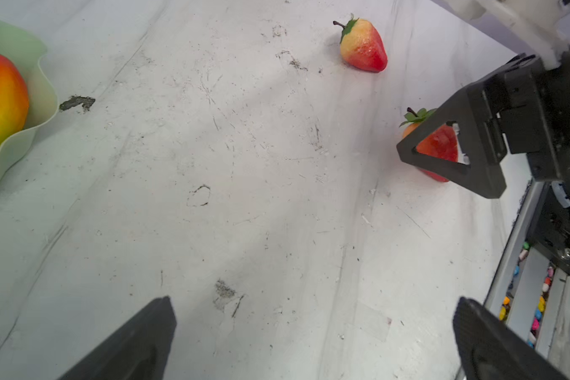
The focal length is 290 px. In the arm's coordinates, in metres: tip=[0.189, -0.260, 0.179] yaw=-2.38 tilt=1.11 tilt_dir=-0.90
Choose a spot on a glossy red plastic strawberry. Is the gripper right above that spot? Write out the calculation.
Glossy red plastic strawberry: pixel (361, 46)
Going straight down, the gripper lands at: (279, 354)
Gap right in the picture ≈ 0.085 m
Gap up in the picture ≈ 0.320 m
Picture right, in the arm's axes = (cos(yaw), sin(yaw)) = (cos(-2.38), sin(-2.38)) = (-0.724, -0.690)
Picture up, in the arm's axes = (-sin(yaw), cos(yaw)) = (0.690, -0.724)
Move = gap right × picture right + gap up × picture up = 0.085 × (-0.724, -0.690) + 0.320 × (0.690, -0.724) = (0.159, -0.290) m
Goal = tip + move = (0.189, -0.260) + (0.159, -0.290) = (0.348, -0.550) m
Length of the move = √(0.159² + (-0.290)²) = 0.331 m
Lined up (within 0.02 m)? 0.331 ≥ 0.02, so no
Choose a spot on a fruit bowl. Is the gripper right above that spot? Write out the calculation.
Fruit bowl: pixel (16, 43)
Going straight down, the gripper lands at: (279, 354)
Gap right in the picture ≈ -0.263 m
Gap up in the picture ≈ 0.221 m
Picture right, in the arm's axes = (cos(yaw), sin(yaw)) = (cos(-2.38), sin(-2.38)) = (-0.724, -0.690)
Picture up, in the arm's axes = (-sin(yaw), cos(yaw)) = (0.690, -0.724)
Move = gap right × picture right + gap up × picture up = -0.263 × (-0.724, -0.690) + 0.221 × (0.690, -0.724) = (0.343, 0.021) m
Goal = tip + move = (0.189, -0.260) + (0.343, 0.021) = (0.532, -0.239) m
Length of the move = √(0.343² + 0.021²) = 0.344 m
Lined up (within 0.02 m)? 0.344 ≥ 0.02, so no
